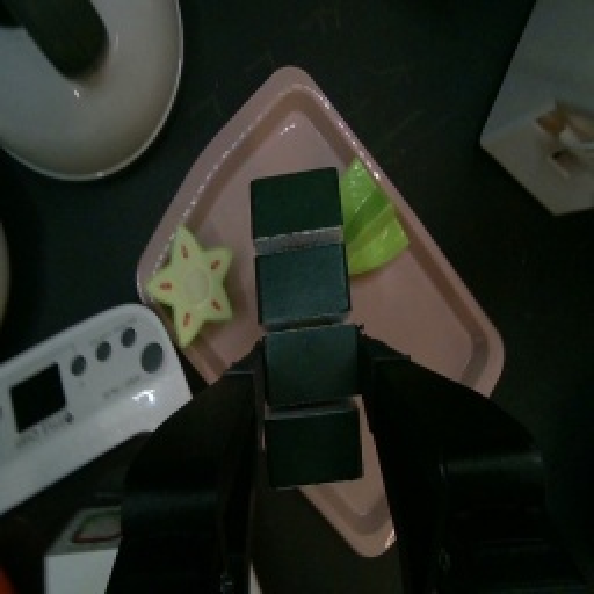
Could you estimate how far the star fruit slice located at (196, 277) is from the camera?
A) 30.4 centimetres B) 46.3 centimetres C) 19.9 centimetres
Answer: C
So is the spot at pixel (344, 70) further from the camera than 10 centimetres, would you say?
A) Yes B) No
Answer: A
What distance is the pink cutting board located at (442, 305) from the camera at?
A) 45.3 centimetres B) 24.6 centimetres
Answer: B
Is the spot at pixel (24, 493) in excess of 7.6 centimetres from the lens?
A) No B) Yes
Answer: B
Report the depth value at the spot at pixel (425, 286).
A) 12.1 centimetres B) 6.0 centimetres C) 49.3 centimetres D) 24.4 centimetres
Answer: D
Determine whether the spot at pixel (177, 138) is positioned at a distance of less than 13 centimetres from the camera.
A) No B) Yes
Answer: A
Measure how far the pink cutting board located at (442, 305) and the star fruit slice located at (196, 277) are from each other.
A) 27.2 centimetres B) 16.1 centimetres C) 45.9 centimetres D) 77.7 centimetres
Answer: B
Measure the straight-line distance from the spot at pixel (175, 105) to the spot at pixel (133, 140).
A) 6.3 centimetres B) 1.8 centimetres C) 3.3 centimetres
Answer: C
